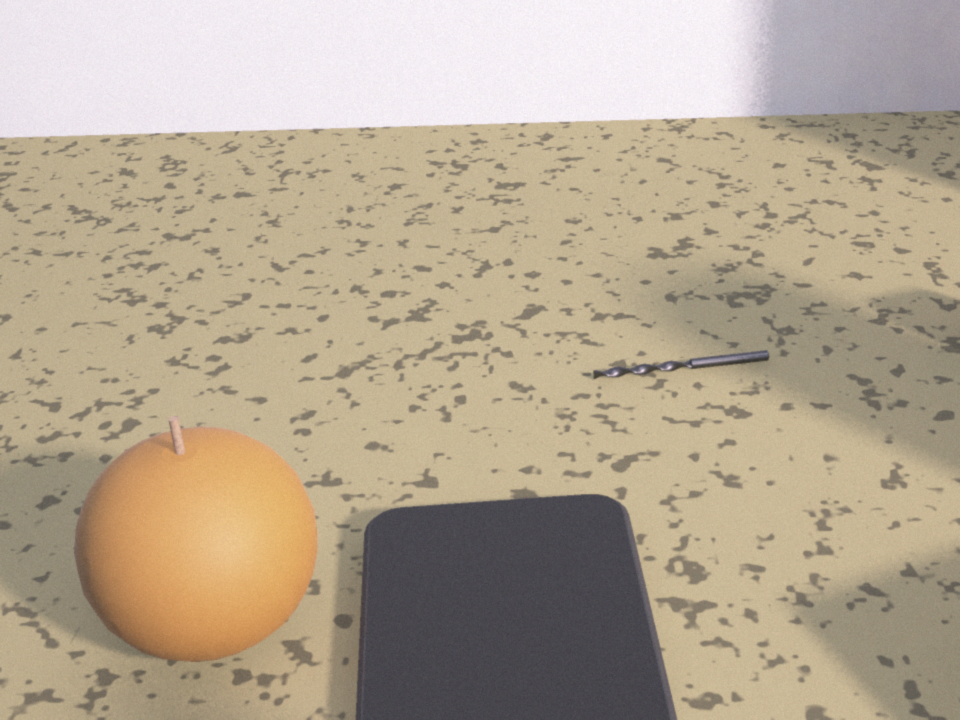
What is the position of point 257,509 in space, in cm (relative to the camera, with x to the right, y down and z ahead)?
(-5.5, 3.7, 33.3)

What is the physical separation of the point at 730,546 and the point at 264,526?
137 millimetres

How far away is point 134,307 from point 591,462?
8.36 inches

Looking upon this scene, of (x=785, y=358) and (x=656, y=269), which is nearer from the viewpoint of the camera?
(x=785, y=358)

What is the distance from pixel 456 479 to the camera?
0.42 meters

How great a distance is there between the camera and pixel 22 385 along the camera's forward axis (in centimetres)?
48.9

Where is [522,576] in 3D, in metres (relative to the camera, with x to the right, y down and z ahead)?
(0.012, 0.059, 0.368)

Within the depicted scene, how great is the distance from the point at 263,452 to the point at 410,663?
6.6cm

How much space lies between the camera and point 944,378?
0.46m

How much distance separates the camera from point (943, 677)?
0.34 metres

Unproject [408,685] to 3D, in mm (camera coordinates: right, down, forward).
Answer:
(-18, 81, 334)

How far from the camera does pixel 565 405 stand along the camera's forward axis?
45.7 centimetres

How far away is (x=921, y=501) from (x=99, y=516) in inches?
9.28

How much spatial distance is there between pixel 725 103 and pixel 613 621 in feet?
1.30

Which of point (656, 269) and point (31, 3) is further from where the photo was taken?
point (31, 3)

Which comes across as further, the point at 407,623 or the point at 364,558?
the point at 364,558

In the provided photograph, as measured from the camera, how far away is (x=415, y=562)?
0.38 metres

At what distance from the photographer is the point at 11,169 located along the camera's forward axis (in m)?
0.68

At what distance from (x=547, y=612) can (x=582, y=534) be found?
34 mm

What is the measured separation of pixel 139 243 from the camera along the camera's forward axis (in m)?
0.59

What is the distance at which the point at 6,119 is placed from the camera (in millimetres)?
711

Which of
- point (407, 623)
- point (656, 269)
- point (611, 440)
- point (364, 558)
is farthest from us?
point (656, 269)

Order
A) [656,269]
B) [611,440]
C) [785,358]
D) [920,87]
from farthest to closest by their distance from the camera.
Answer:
[920,87] > [656,269] > [785,358] > [611,440]
